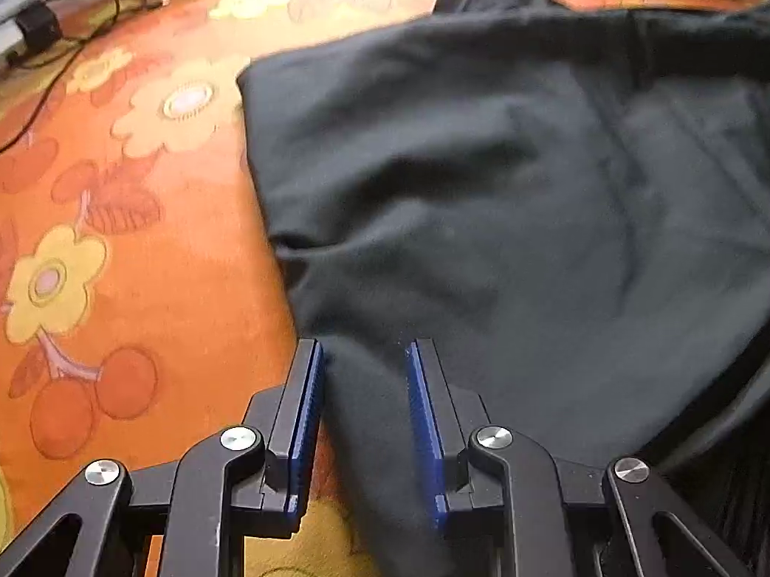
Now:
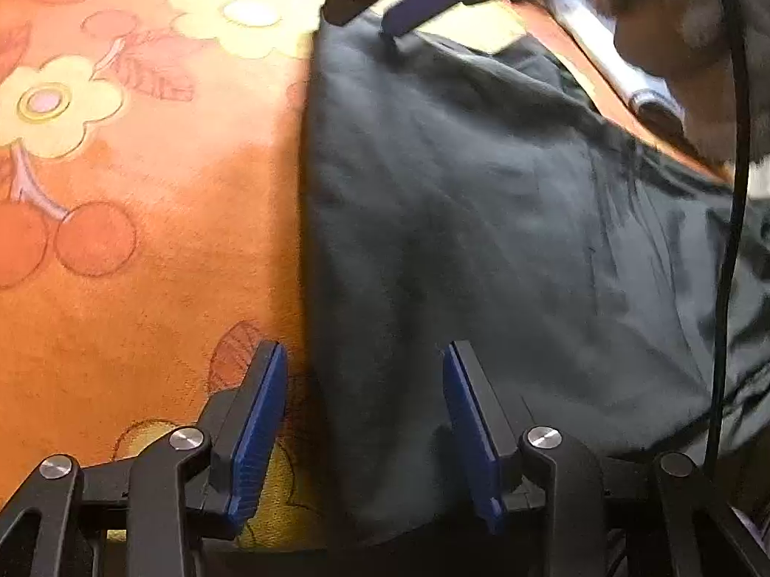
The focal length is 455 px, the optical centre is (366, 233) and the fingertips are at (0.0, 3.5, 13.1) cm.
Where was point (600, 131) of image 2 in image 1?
[573, 23]
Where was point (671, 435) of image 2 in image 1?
[761, 329]
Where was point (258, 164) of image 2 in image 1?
[233, 247]
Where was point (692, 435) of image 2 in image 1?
out of view
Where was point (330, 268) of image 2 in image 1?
[317, 323]
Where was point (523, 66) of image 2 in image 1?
[464, 5]
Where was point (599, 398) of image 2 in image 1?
[656, 339]
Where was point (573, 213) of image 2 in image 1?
[569, 133]
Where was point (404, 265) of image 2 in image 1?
[387, 286]
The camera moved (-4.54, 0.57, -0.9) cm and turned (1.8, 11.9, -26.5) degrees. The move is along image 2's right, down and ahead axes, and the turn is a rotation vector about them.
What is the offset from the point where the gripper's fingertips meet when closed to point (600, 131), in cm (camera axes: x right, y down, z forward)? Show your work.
Match in image 1: (573, 23)
Lens distortion: large, but it has little effect on this depth
Without the rotation = (573, 23) rotated by (-1.8, -11.9, 26.5) degrees = (529, 139)
Parallax in x = 529 − 600 = -71 px
Pixels from centre = 529 − 366 = 163 px
Depth = (focal length × move right − pixels from centre × move ahead) ÷ parallax = (455 × (-4.54) − 163 × (-0.9)) ÷ (-71) = (-2065.7 − (-146.7)) ÷ (-71) = -1919 ÷ (-71) = 27.0 cm
Right of the camera ≈ 15.6 cm
Down from the camera ≈ -6.8 cm
Offset = (right, down, depth) − fingertips = (15.6, -6.8, 27.0) − (0.0, 3.5, 13.1) = (15.6, -10.3, 13.9) cm
Between the fingers? no
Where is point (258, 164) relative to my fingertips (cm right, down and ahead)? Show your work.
Match in image 1: (233, 247)
Lens distortion: small
Without the rotation = (233, 247) rotated by (-1.8, -11.9, 26.5) degrees = (131, 174)
Parallax in x = 131 − 258 = -127 px
Pixels from centre = 131 − 366 = -235 px
Depth = (focal length × move right − pixels from centre × move ahead) ÷ parallax = (455 × (-4.54) − (-235) × (-0.9)) ÷ (-127) = (-2065.7 − 211.5) ÷ (-127) = -2277.2 ÷ (-127) = 17.9 cm
Right of the camera = (x − centre x) × depth ÷ focal length = (258 − 366) × 17.9 ÷ 455 = -4.2 cm
Down from the camera = (y − centre y) × depth ÷ focal length = (164 − 233) × 17.9 ÷ 455 = -2.7 cm
Offset = (right, down, depth) − fingertips = (-4.2, -2.7, 17.9) − (0.0, 3.5, 13.1) = (-4.2, -6.2, 4.8) cm
Between the fingers? no
